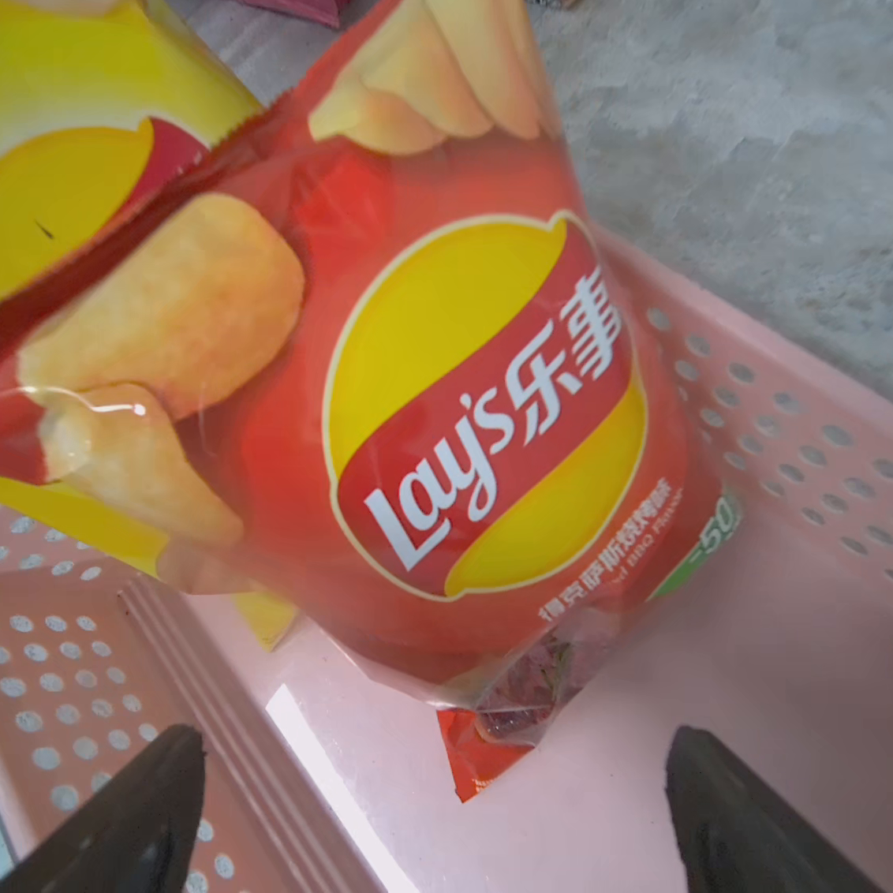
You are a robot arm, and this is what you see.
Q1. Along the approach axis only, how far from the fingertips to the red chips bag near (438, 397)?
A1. 40 millimeters

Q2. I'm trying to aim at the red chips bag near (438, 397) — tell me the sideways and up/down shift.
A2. 1 millimeter left, 47 millimeters up

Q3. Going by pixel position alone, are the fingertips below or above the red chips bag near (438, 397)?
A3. below

